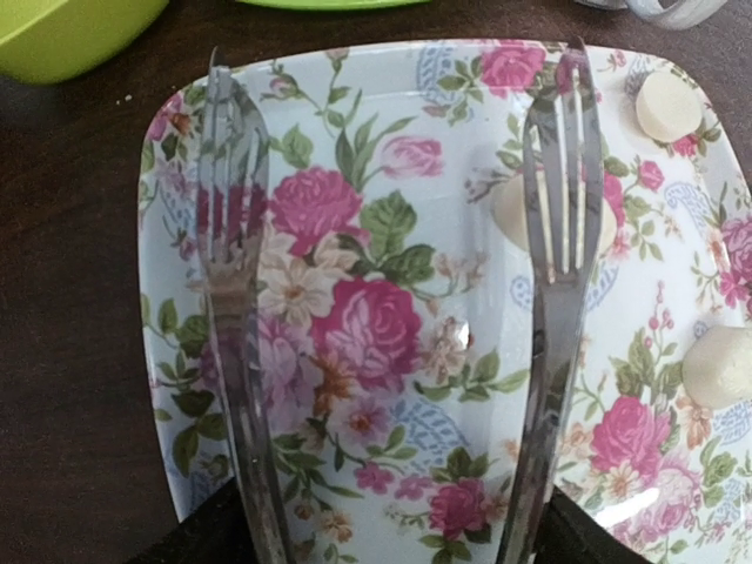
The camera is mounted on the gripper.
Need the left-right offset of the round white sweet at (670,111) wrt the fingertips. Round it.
11 cm right.

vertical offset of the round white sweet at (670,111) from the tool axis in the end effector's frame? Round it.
10 cm up.

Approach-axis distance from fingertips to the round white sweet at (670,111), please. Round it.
7 cm.

